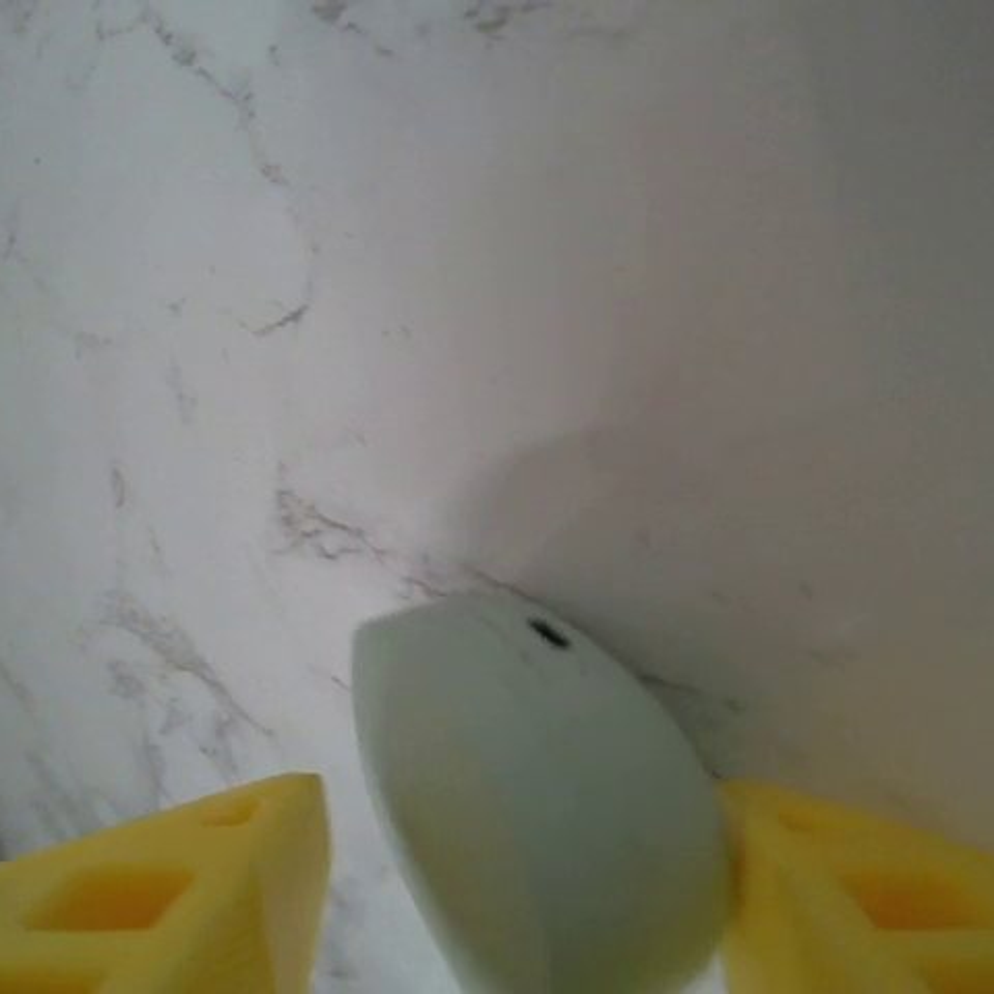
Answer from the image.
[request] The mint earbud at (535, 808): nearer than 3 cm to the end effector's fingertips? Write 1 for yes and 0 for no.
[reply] 1
